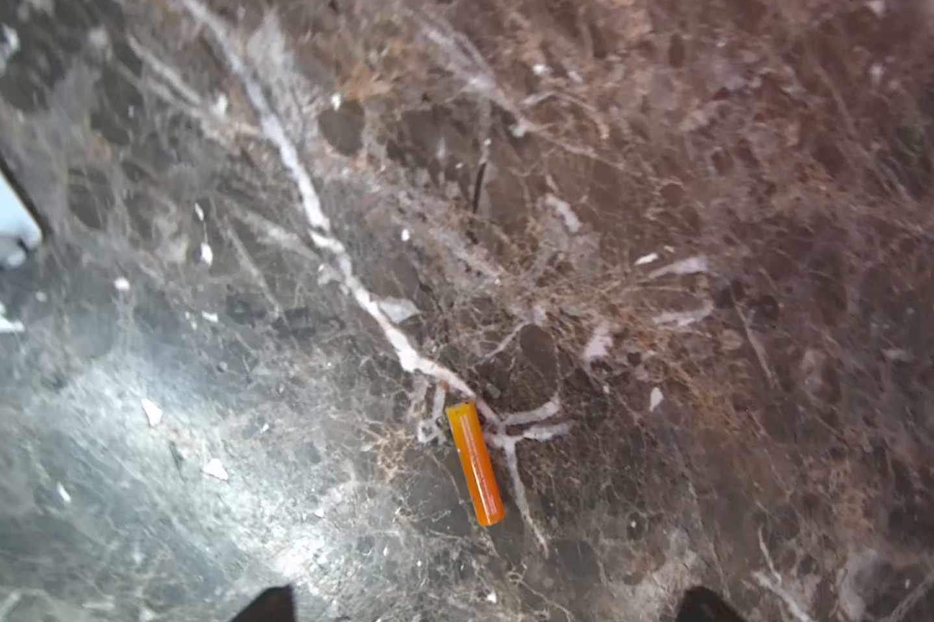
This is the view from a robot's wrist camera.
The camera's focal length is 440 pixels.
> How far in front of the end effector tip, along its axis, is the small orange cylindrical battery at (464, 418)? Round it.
roughly 7 centimetres
